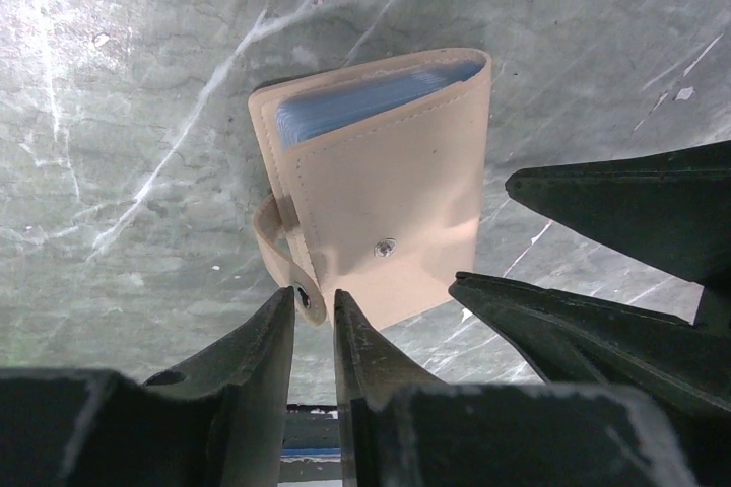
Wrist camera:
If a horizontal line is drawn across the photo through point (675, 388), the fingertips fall above it.
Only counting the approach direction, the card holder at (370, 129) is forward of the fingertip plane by 0.024 metres.
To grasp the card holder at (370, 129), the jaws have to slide right.
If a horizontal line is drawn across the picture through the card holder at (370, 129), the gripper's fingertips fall below it.
